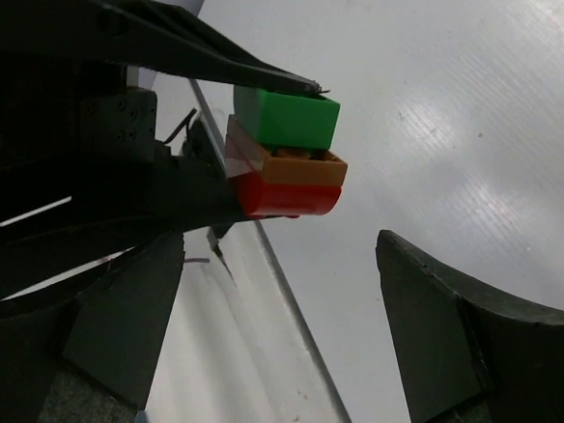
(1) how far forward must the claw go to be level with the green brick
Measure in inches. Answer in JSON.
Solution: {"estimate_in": 1.2}
